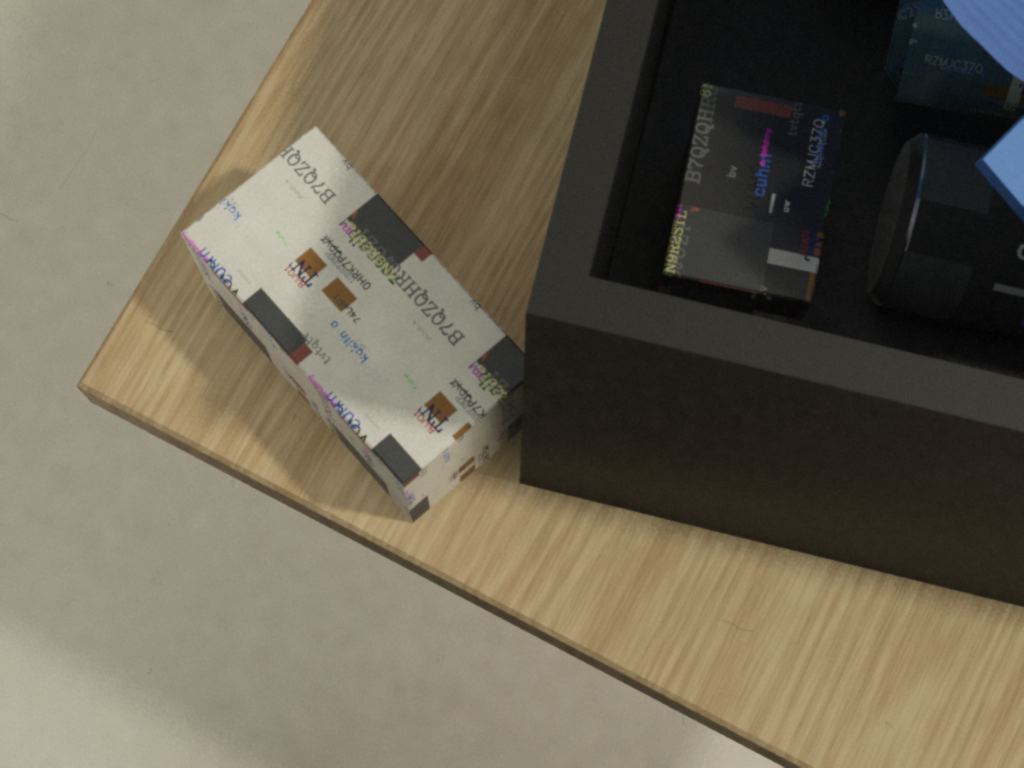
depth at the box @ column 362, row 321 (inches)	24.4
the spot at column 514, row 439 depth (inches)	26.9
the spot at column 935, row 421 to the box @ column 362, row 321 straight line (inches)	8.9
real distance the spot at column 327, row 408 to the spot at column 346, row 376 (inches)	1.0
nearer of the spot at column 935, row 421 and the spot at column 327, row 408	spot at column 935, row 421
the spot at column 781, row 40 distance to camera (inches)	28.5
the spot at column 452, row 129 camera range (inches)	28.2
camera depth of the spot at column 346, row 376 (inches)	24.2
